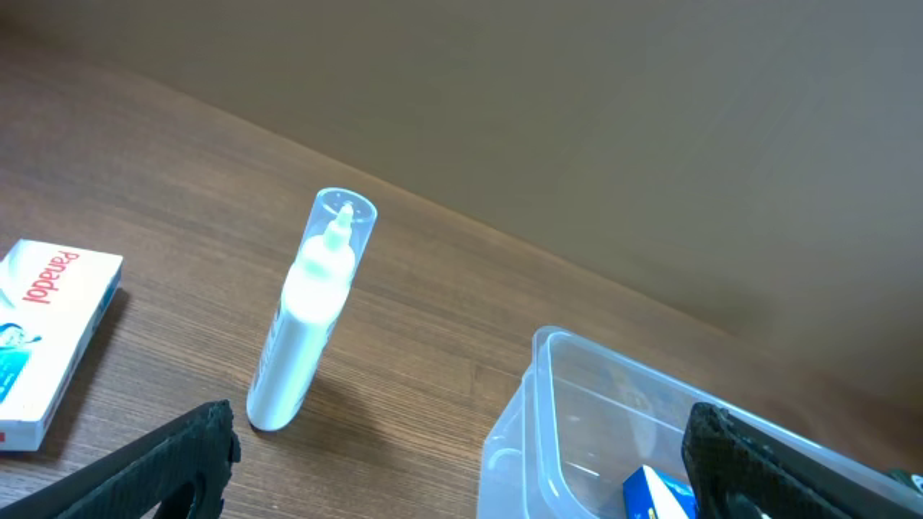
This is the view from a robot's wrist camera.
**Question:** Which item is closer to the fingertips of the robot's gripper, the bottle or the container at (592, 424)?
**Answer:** the bottle

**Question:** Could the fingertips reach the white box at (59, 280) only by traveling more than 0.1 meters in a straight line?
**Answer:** yes

